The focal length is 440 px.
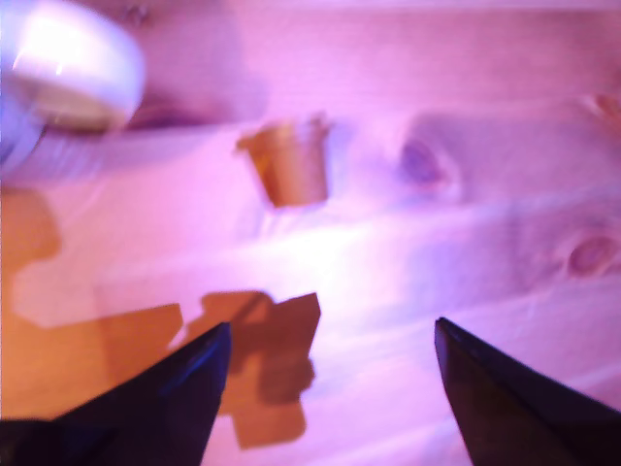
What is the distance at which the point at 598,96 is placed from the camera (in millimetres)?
232

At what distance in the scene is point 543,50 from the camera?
0.729 feet

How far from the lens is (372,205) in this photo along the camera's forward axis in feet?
0.631

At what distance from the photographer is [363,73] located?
0.632 feet

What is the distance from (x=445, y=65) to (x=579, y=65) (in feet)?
0.266

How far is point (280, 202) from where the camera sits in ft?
0.591

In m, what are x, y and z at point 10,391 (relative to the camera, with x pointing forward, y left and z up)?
(0.151, 0.104, -0.053)

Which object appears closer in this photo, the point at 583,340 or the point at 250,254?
the point at 250,254

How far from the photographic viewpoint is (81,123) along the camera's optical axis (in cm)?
15.6

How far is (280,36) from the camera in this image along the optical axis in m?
0.182

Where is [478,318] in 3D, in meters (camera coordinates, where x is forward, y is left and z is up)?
(0.207, -0.078, -0.039)

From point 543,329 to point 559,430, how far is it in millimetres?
166

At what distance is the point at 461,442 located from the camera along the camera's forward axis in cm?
20.3

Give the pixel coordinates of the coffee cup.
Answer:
[63, 73]

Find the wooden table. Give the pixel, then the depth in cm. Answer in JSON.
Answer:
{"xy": [465, 244], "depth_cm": 20.6}

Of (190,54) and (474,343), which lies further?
(190,54)

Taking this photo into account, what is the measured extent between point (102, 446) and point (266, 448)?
12.1 cm

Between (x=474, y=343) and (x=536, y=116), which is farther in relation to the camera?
(x=536, y=116)

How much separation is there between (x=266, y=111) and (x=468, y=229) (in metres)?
0.107
